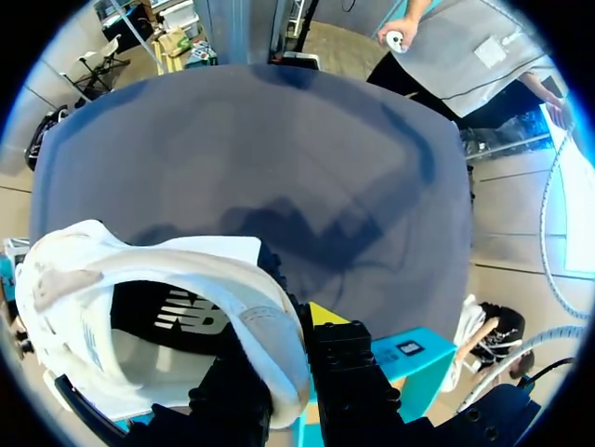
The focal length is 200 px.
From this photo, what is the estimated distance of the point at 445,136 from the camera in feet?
1.439

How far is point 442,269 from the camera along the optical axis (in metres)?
0.419

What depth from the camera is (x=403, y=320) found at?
0.394m

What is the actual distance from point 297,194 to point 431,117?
511 millimetres

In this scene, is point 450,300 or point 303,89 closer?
point 303,89

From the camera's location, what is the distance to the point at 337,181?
36.7 cm

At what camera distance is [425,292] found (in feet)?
1.336

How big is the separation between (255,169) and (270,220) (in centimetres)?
9.6

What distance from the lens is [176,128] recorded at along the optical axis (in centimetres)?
31.1

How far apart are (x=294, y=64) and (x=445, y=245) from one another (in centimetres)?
105.7

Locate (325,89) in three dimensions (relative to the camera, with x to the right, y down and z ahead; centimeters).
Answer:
(6.9, -31.7, 36.7)

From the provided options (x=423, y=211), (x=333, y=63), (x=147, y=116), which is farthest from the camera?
(x=333, y=63)

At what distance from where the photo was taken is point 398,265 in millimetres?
390

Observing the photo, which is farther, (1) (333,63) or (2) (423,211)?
(1) (333,63)

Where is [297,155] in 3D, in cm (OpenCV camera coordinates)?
(0.3, -13.8, 35.4)

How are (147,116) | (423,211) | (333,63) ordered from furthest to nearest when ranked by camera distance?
(333,63), (423,211), (147,116)

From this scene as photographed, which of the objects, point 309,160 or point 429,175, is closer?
point 309,160

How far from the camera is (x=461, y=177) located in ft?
1.464

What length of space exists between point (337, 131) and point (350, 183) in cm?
11.5

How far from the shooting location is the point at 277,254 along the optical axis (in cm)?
34.4

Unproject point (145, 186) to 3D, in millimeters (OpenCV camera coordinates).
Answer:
(-298, -83, 301)

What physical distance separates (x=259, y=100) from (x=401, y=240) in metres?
0.428

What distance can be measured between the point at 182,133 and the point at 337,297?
17.79 inches
